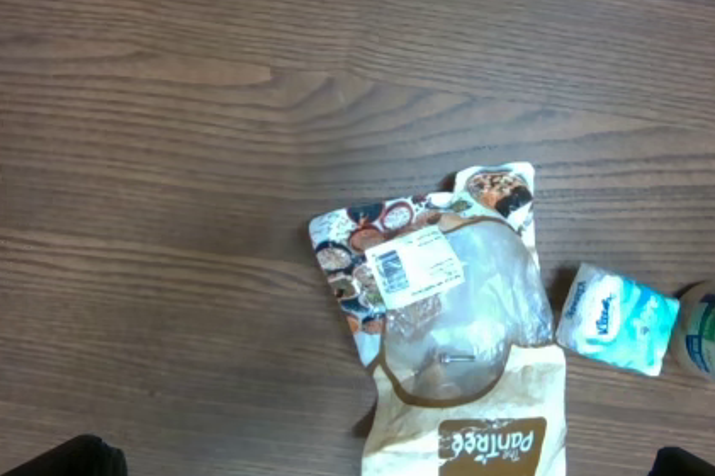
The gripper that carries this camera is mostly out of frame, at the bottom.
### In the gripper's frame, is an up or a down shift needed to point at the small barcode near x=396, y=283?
Move down.

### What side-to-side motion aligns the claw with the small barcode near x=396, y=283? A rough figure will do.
Something like 1 cm right.

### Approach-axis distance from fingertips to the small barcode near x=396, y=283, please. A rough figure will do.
Approx. 21 cm.

